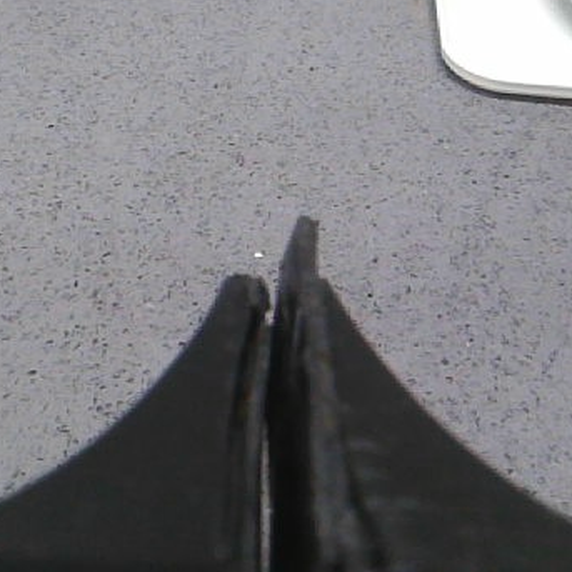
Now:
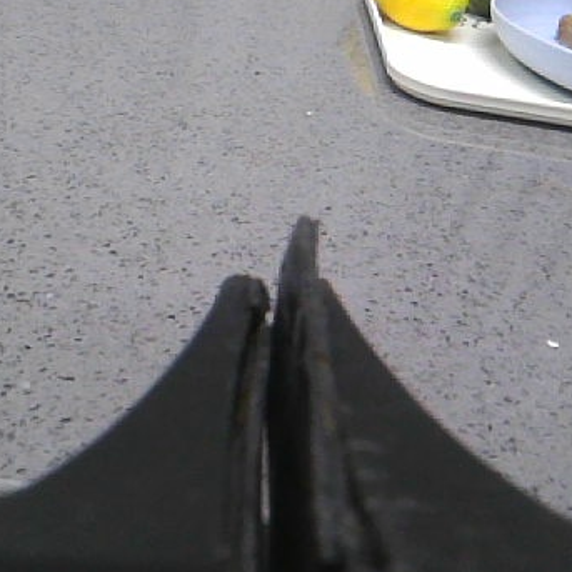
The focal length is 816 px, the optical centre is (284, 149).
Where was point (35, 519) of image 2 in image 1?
on the gripper
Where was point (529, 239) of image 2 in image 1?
[565, 280]
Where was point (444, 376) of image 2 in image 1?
hidden
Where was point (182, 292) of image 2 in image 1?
hidden
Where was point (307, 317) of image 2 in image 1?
on the gripper
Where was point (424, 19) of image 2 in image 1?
out of view
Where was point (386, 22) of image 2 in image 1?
out of view
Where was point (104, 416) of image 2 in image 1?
hidden
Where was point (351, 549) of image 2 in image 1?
on the gripper
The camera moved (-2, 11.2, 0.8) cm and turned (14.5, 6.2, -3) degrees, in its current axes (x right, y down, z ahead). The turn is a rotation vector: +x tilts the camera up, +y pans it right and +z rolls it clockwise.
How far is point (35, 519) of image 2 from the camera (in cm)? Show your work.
In image 1: it moves with the camera, so can't triangulate
Depth by eye ≈ 6.0 cm
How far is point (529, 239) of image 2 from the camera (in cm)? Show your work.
In image 1: (565, 280)
Lens distortion: small
Corrected for the turn = (565, 280) rotated by (-14.5, -6.2, 3) degrees = (474, 511)
Shift in y = 511 - 239 = 272 px
Pixels from centre = 511 - 149 = 362 px
Depth = (focal length · move down - pixels from centre · move ahead) / shift = (816 · 11.2 - 362 · 0.8) / 272 = (9139.2 - 289.6) / 272 = 8849.6 / 272 = 32.5 cm
